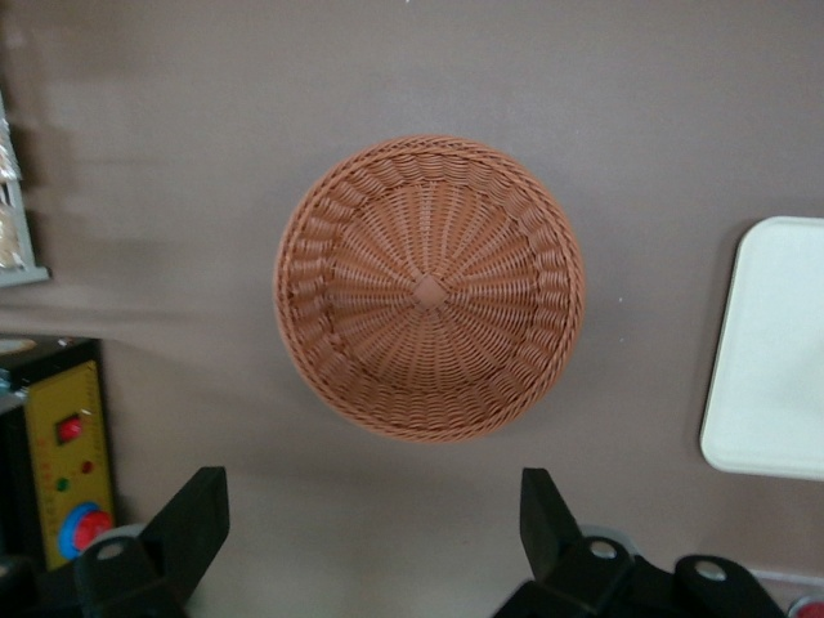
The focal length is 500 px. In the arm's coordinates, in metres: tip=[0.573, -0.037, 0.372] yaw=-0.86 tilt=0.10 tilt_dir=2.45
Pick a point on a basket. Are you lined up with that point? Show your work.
Basket: pixel (430, 286)
Where the gripper would land: (435, 303)
Offset right in the image: about -0.005 m
Offset up in the image: about 0.017 m
Image right, in the arm's axes = (cos(yaw), sin(yaw)) = (cos(-0.86), sin(-0.86)) = (0.652, -0.758)
Image up, in the arm's axes = (-sin(yaw), cos(yaw)) = (0.758, 0.652)
Move = offset right * image right + offset up * image up = -0.005 * (0.652, -0.758) + 0.017 * (0.758, 0.652) = (0.010, 0.015) m
Goal = tip + move = (0.573, -0.037) + (0.010, 0.015) = (0.583, -0.022) m
Length of the move = sqrt(0.010^2 + 0.015^2) = 0.018 m
Lined up (within 0.02 m)? 0.018 < 0.02, so yes
